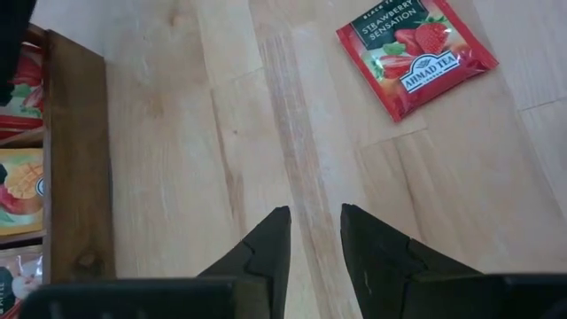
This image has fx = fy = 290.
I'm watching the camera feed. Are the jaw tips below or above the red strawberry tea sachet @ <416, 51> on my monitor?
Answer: below
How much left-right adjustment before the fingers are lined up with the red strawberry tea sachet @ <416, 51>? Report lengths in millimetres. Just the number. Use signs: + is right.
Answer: 70
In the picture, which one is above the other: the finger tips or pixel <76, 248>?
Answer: the finger tips
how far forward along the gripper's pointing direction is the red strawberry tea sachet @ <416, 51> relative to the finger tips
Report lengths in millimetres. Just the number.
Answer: 91
